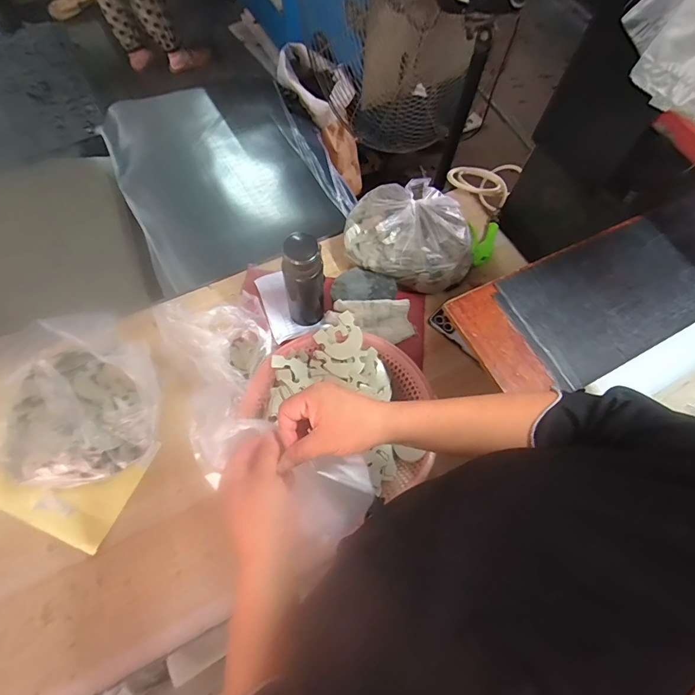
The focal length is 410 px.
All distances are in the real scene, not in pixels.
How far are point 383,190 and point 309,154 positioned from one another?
0.632 meters

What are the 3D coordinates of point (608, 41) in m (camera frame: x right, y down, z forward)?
(0.411, -0.482, 0.645)

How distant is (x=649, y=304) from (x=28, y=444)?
0.964 metres

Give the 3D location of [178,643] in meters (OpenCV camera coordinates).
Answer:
(-0.268, 0.469, 0.652)

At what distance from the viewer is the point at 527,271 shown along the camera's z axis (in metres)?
0.638

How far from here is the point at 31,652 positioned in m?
0.622

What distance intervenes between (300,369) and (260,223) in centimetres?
69.9

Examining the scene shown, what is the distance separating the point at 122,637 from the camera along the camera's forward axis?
647 mm

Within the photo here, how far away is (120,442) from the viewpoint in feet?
2.273

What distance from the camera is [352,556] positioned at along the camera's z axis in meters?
0.360

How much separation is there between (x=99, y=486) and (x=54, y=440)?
134 mm

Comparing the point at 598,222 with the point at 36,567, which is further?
the point at 598,222

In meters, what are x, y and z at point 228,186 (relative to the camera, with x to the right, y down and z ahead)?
(-0.386, -0.521, 1.323)

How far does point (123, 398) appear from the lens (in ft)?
2.282

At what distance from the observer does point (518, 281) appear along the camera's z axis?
24.59 inches

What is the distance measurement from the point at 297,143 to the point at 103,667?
1.439 meters

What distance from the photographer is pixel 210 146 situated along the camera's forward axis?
4.713 feet

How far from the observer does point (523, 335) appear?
59.2 cm

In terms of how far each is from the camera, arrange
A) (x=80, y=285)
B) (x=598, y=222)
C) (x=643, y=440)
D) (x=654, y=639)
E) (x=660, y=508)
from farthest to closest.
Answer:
(x=80, y=285) > (x=598, y=222) > (x=643, y=440) > (x=660, y=508) > (x=654, y=639)

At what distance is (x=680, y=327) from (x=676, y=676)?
23.79 inches

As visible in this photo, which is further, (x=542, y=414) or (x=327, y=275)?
(x=327, y=275)

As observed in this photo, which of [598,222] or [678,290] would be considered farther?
[598,222]

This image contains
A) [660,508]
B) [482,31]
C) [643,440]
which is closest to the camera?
[660,508]
